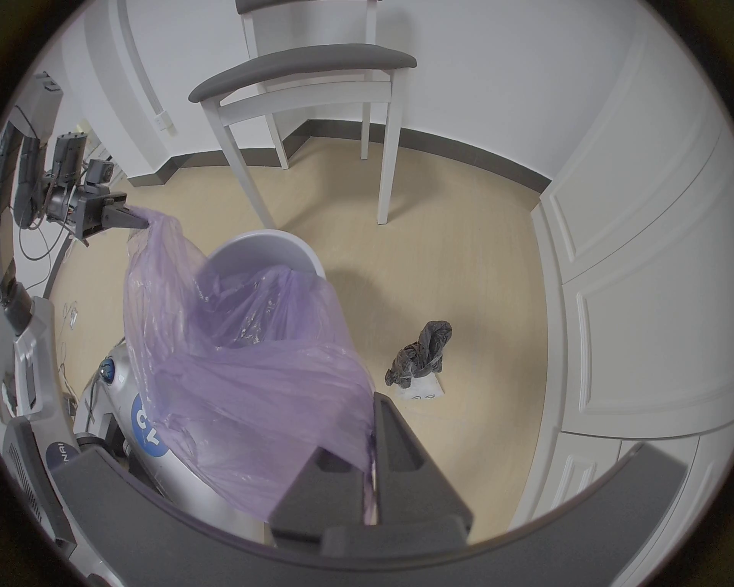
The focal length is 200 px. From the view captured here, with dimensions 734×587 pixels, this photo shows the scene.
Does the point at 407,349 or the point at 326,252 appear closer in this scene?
the point at 407,349

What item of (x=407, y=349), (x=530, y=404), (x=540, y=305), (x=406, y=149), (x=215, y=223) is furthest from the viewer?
(x=406, y=149)

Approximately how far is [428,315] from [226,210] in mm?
791

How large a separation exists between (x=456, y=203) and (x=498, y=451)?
775mm

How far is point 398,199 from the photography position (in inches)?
24.91

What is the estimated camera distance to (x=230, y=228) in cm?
58.5

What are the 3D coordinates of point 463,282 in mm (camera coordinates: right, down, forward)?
(270, -31, 519)

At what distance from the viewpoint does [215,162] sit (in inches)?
28.13

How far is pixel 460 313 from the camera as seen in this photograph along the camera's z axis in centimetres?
48.7

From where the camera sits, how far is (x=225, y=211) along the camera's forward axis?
2.019ft

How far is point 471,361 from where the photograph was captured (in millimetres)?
442

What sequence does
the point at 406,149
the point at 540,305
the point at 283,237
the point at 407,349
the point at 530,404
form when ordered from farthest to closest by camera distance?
the point at 406,149 → the point at 540,305 → the point at 530,404 → the point at 407,349 → the point at 283,237

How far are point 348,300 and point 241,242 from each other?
0.28 m

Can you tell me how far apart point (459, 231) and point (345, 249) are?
369 mm

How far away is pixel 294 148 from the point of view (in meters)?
0.72

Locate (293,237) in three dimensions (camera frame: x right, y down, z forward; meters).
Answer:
(-0.107, -0.083, 0.274)

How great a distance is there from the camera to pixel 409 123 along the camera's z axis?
2.177 ft

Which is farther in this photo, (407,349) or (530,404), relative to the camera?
(530,404)

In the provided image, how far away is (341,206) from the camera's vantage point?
615 mm

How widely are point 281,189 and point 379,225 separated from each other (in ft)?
1.33

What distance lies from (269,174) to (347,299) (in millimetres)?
648

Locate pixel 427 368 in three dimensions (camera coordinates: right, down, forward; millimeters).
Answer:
(97, 119, 297)
